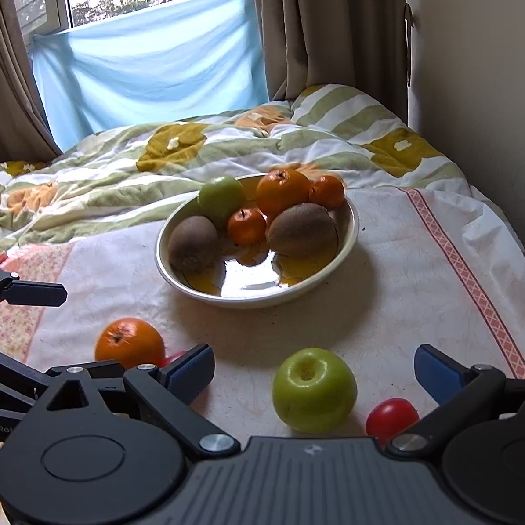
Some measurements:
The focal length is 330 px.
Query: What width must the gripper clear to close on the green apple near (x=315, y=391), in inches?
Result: 1.9 in
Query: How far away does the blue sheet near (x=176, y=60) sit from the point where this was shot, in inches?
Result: 46.3 in
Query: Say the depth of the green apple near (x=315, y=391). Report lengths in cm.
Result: 17.4 cm
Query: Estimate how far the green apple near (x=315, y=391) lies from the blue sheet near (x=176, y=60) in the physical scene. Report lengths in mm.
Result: 1557 mm
